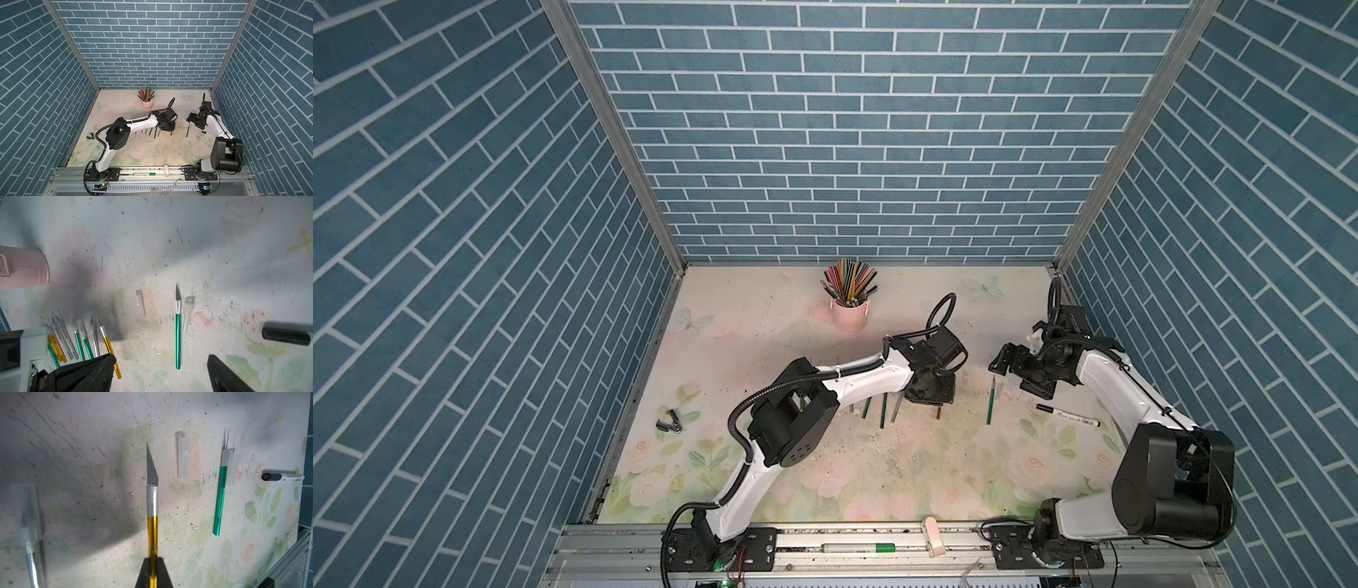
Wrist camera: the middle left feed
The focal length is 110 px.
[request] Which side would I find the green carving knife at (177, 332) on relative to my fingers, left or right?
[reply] right
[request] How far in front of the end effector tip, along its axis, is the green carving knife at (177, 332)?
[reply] 3.0 in
